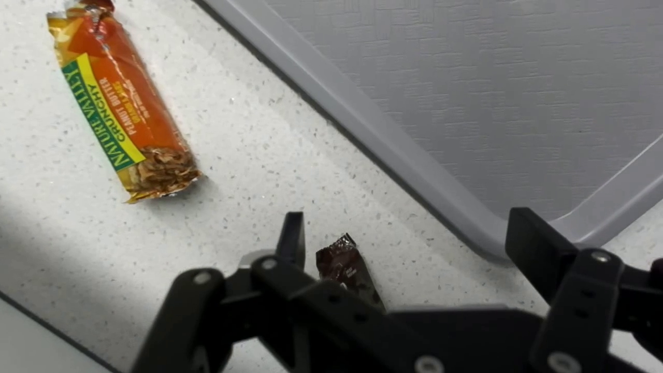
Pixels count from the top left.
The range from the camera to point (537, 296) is 0.253 metres.
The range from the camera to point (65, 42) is 0.213 metres.
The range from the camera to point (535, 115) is 0.222 metres.
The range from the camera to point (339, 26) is 0.218 metres.
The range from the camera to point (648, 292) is 0.105 metres.
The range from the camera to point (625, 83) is 0.213 metres.
